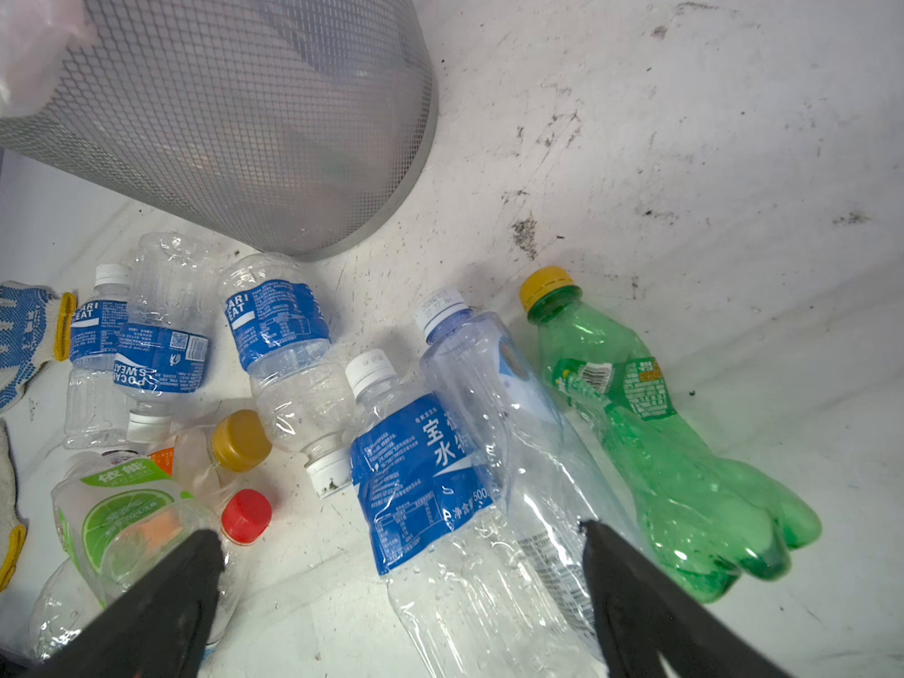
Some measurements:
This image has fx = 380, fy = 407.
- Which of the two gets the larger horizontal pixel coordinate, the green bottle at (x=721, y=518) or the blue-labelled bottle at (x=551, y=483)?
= the green bottle
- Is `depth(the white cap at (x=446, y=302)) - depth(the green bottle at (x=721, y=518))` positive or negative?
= positive
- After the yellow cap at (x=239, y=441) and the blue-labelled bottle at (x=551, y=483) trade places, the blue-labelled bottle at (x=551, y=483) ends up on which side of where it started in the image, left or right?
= left
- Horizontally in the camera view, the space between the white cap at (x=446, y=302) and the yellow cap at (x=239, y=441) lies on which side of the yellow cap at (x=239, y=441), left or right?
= right
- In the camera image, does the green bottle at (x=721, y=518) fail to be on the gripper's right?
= no
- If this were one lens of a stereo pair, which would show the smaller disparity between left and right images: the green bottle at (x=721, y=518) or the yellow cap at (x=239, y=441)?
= the yellow cap
